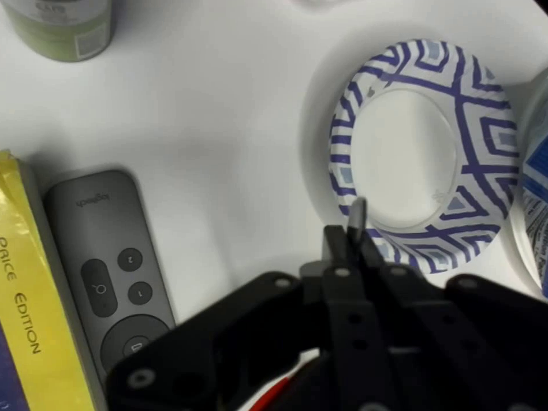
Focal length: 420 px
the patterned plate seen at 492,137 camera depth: 12in
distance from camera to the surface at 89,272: 9in
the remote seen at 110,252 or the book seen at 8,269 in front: the book
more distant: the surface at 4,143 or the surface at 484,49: the surface at 484,49
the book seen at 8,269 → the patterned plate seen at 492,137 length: 12in
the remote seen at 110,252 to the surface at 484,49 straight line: 12in
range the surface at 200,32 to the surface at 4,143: 5in
